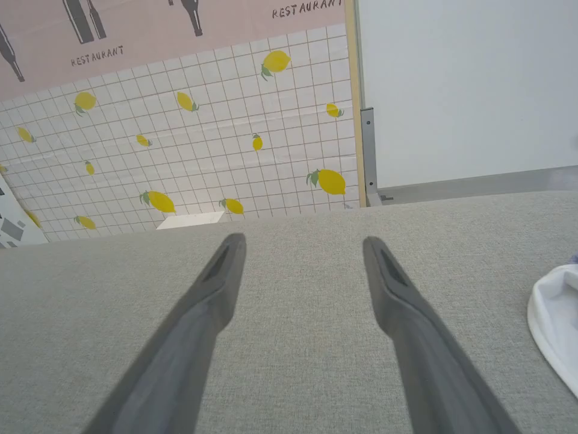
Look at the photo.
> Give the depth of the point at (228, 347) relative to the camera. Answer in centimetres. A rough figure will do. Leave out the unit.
24
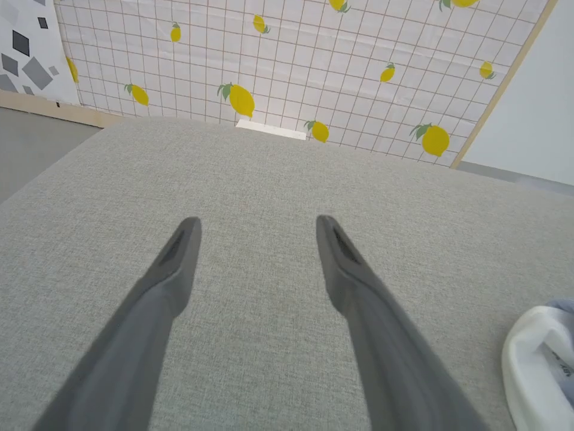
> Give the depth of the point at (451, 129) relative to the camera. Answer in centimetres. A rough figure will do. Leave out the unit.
89
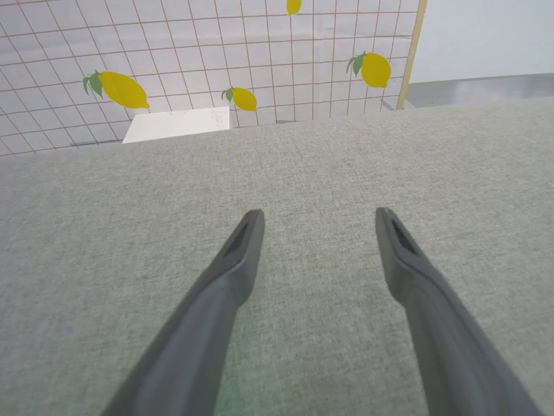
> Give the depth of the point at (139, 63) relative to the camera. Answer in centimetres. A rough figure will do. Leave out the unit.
61
